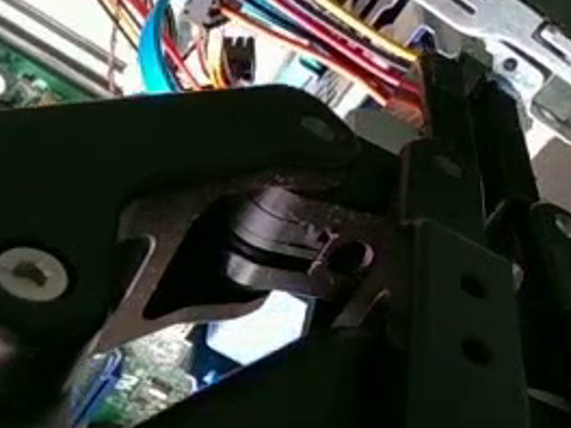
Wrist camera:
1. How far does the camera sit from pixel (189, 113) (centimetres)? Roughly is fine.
10 centimetres
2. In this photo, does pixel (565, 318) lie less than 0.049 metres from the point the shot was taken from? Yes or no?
no
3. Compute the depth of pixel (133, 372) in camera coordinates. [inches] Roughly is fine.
17 inches
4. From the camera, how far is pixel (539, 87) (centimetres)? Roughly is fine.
18 centimetres
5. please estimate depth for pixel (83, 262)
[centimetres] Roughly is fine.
8 centimetres
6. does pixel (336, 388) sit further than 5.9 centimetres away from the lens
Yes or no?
yes
